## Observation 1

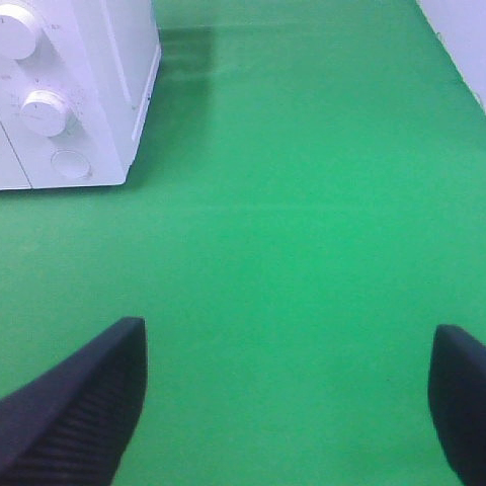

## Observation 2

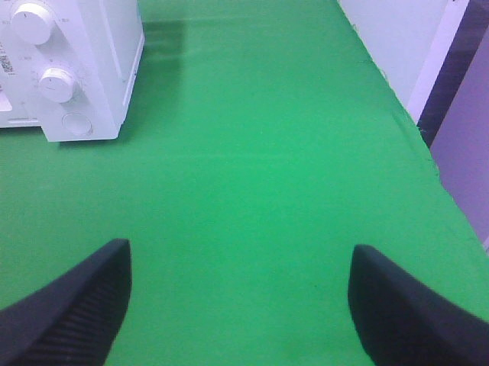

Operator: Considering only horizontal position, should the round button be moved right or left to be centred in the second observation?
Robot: right
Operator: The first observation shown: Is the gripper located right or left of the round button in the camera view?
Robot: right
